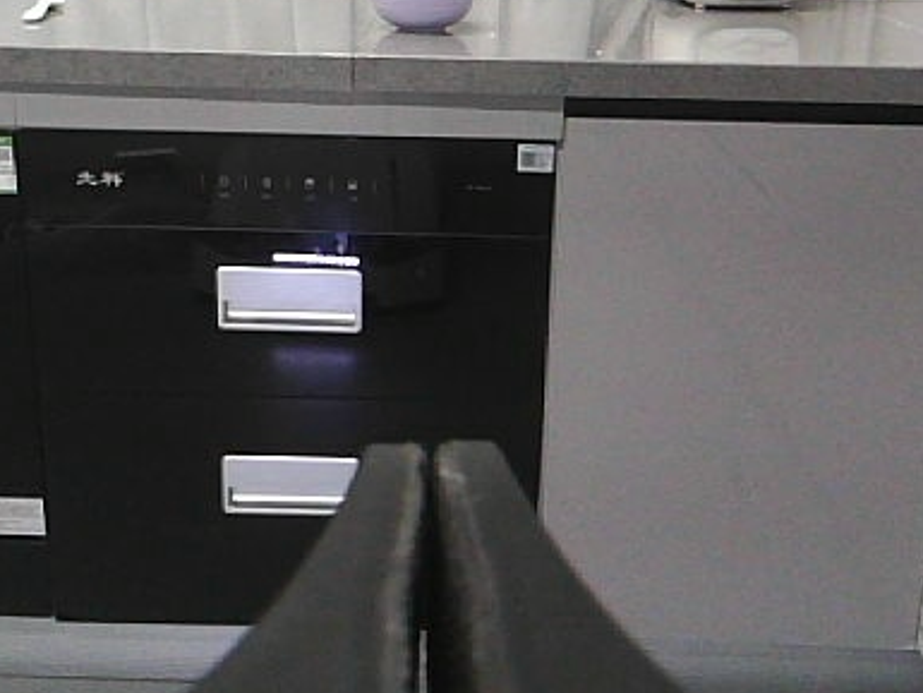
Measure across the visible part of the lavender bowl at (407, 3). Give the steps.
Real span ≈ 11.5 cm
Edges: (372, 3), (471, 3)
Span in pixels = 471 − 372 = 99 px
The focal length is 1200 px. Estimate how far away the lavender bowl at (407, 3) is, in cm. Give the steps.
Distance = focal length × real span ÷ span in pixels = 1200 × 11.5 ÷ 99 = 139.4 cm
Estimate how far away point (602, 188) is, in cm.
130.7
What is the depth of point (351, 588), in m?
0.088
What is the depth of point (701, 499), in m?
1.430
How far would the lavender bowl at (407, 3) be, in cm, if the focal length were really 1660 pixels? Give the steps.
Distance = focal length × real span ÷ span in pixels = 1660 × 11.5 ÷ 99 = 192.8 cm
